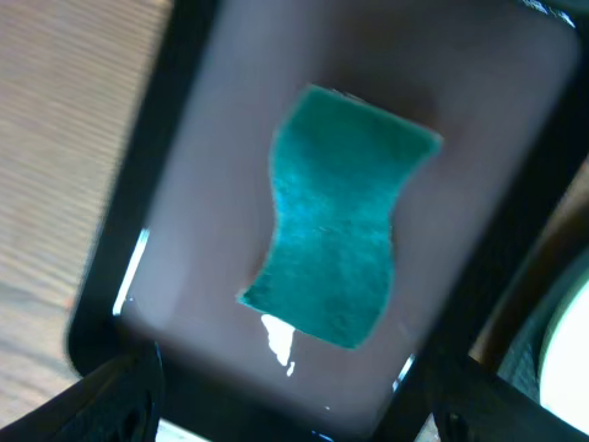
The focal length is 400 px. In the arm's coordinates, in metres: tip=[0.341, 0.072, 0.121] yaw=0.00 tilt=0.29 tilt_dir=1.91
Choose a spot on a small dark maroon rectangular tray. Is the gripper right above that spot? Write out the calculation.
Small dark maroon rectangular tray: at (206, 184)
Going straight down, the gripper lands at: (314, 251)
Gap right in the picture: about -0.064 m
Gap up in the picture: about 0.030 m
Picture right, in the arm's axes = (cos(yaw), sin(yaw)) = (cos(0.00), sin(0.00)) = (1.000, 0.000)
Picture up, in the arm's axes = (-sin(yaw), cos(yaw)) = (0.000, 1.000)
Move = gap right * picture right + gap up * picture up = -0.064 * (1.000, 0.000) + 0.030 * (0.000, 1.000) = (-0.064, 0.030) m
New position = tip + move = (0.341, 0.072) + (-0.064, 0.030) = (0.277, 0.102) m
Length of the move = sqrt((-0.064)^2 + 0.030^2) = 0.071 m
Lined up (within 0.02 m)? 0.071 >= 0.02, so no
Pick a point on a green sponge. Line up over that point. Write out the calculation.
Green sponge: at (336, 233)
Going straight down, the gripper lands at: (314, 251)
Gap right in the picture: about 0.010 m
Gap up in the picture: about 0.010 m
Picture right, in the arm's axes = (cos(yaw), sin(yaw)) = (cos(0.00), sin(0.00)) = (1.000, 0.000)
Picture up, in the arm's axes = (-sin(yaw), cos(yaw)) = (0.000, 1.000)
Move = gap right * picture right + gap up * picture up = 0.010 * (1.000, 0.000) + 0.010 * (0.000, 1.000) = (0.010, 0.010) m
New position = tip + move = (0.341, 0.072) + (0.010, 0.010) = (0.351, 0.082) m
Length of the move = sqrt(0.010^2 + 0.010^2) = 0.014 m
Lined up already (within 0.02 m)? 0.014 < 0.02, so yes
